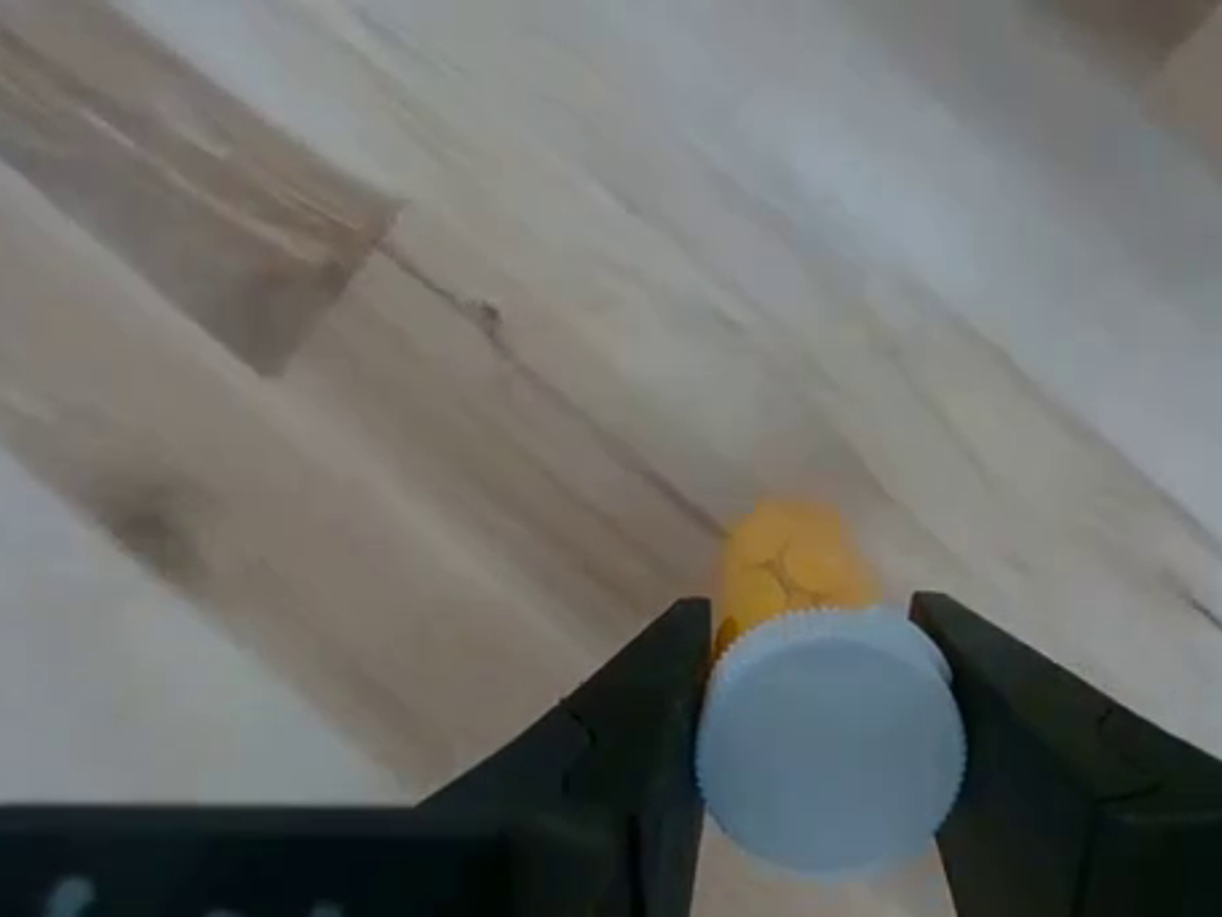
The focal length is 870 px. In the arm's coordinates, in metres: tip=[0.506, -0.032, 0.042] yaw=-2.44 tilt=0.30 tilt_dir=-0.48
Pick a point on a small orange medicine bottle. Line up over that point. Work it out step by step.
Small orange medicine bottle: pixel (787, 568)
Going straight down, the gripper lands at: (806, 632)
Offset right in the picture: about -0.002 m
Offset up in the picture: about 0.007 m
Picture right, in the arm's axes = (cos(yaw), sin(yaw)) = (cos(-2.44), sin(-2.44)) = (-0.764, -0.645)
Picture up, in the arm's axes = (-sin(yaw), cos(yaw)) = (0.645, -0.764)
Move = offset right * picture right + offset up * picture up = -0.002 * (-0.764, -0.645) + 0.007 * (0.645, -0.764) = (0.006, -0.004) m
Goal = tip + move = (0.506, -0.032) + (0.006, -0.004) = (0.512, -0.036) m
Distance to move = sqrt(0.006^2 + (-0.004)^2) = 0.007 m
Lined up before the move (within 0.02 m)? 0.007 < 0.02, so yes
